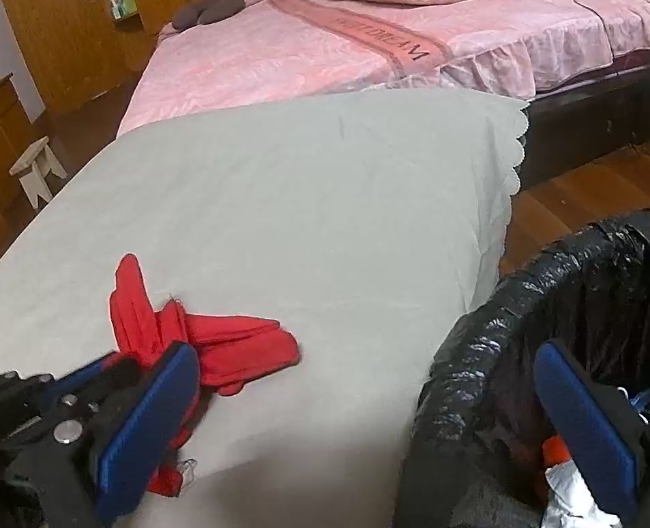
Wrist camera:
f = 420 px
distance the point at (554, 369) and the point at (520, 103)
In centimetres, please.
About 39.2 centimetres apart.
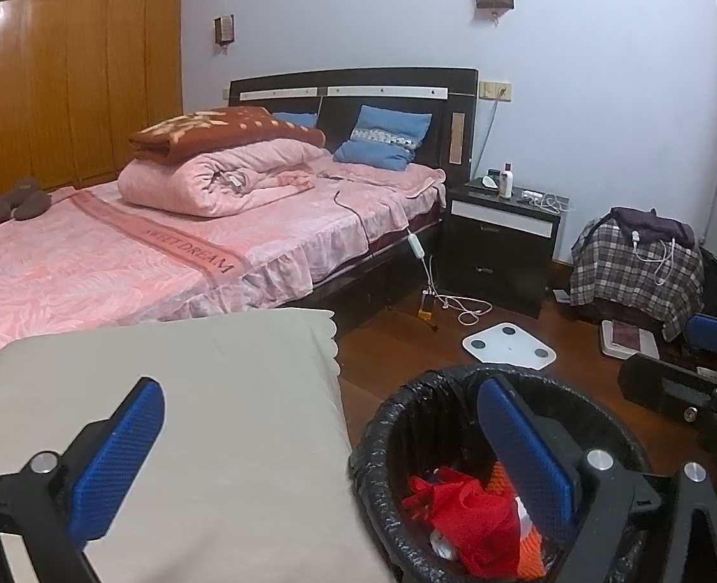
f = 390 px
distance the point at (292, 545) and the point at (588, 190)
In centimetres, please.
About 182.3 centimetres apart.
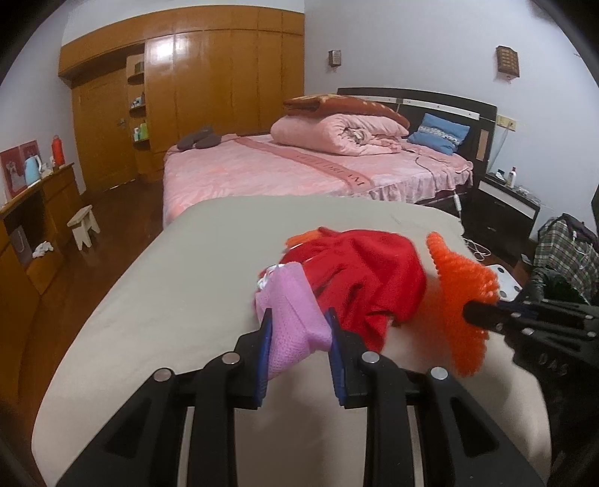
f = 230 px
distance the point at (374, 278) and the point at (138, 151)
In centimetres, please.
About 337.7 centimetres apart.
